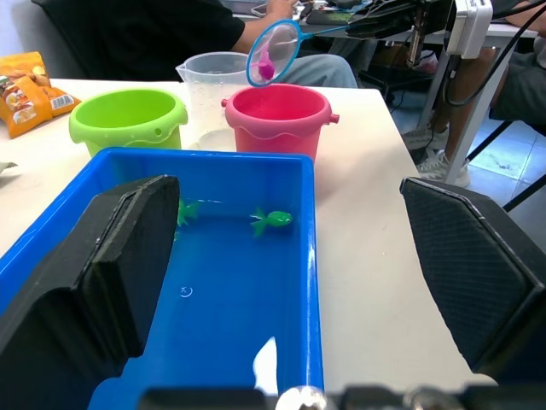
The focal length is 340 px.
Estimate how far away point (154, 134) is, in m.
0.327
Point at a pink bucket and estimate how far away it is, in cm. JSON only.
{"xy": [293, 127], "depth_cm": 32.8}
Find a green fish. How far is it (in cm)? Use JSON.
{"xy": [277, 218], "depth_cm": 31.7}
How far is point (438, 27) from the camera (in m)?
0.348
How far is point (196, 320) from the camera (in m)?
0.244
